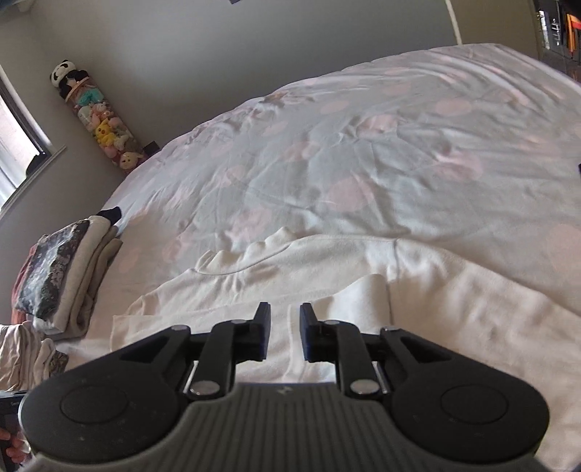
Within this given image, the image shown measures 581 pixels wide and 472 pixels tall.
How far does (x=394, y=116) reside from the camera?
0.43m

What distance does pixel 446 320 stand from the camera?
7.58 inches

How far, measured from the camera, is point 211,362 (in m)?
0.07

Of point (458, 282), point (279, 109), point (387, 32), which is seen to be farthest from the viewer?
point (387, 32)

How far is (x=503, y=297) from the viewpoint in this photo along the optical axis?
176 millimetres

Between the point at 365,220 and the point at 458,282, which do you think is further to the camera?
the point at 365,220

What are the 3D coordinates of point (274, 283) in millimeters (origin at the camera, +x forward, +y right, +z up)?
(304, -13, -44)

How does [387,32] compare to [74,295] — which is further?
[387,32]

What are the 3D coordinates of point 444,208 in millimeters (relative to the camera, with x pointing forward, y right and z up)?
(262, 175, 40)

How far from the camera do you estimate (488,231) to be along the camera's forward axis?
0.719 ft

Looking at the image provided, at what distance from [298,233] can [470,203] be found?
213 mm

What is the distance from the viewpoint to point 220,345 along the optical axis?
0.256 ft

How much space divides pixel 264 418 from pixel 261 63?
1786 millimetres

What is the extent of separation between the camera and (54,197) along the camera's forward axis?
1.34m

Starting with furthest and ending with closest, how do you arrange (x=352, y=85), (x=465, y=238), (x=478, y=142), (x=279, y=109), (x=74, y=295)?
(x=279, y=109), (x=352, y=85), (x=74, y=295), (x=478, y=142), (x=465, y=238)

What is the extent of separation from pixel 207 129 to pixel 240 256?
755 mm

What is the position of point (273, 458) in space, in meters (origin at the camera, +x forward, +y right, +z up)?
(0.037, -0.002, -0.038)

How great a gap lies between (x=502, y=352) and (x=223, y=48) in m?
1.85

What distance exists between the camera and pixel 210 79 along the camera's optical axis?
4.917ft

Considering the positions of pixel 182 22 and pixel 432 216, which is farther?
pixel 182 22

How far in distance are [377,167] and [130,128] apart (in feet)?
6.99

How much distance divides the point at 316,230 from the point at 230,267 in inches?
4.62

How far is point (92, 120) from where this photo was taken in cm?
149.1
